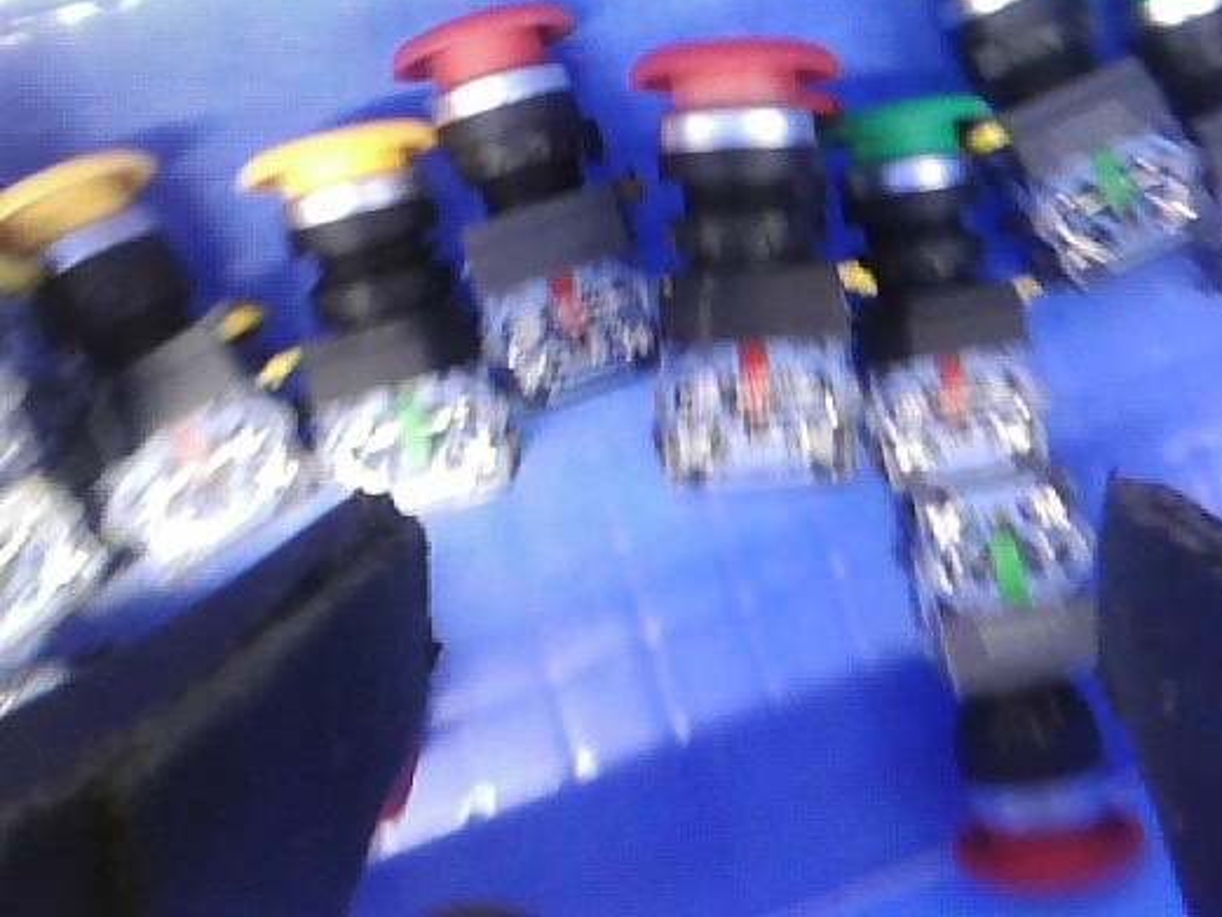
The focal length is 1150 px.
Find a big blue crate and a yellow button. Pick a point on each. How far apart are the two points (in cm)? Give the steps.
Big blue crate: at (690, 707), depth: about 25.4 cm
Yellow button: at (371, 148), depth: about 22.2 cm
Difference across the image: about 13.3 cm
Depth difference = 25.4 - 22.2 = 3.2 cm
Distance = sqrt(difference across the image^2 + depth difference^2) = sqrt(13.3^2 + 3.2^2) = 13.7 cm
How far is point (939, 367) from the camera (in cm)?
23.1
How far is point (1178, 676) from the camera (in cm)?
9.5
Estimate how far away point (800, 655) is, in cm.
25.6
